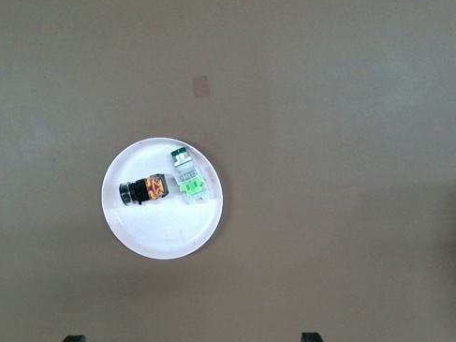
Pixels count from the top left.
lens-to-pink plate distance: 22.5 in
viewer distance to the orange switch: 21.0 in
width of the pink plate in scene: 7.4 in
